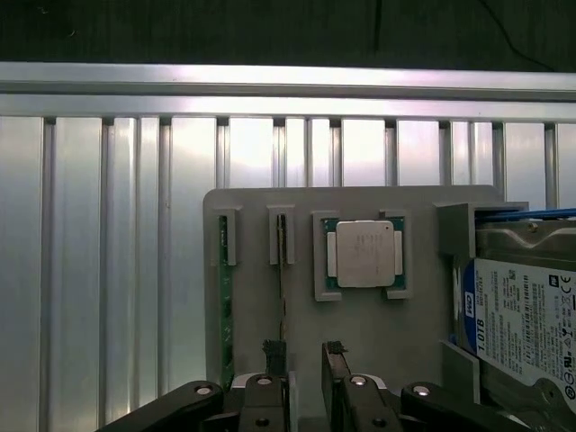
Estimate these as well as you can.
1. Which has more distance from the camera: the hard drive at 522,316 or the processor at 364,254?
the processor
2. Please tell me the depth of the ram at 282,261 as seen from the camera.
21.3 centimeters
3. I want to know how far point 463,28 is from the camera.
115.8 centimeters
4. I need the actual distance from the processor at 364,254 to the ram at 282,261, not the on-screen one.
5.5 centimeters
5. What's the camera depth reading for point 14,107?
24.2 centimeters
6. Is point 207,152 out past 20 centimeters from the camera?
yep
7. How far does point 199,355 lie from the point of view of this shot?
24.0 centimeters
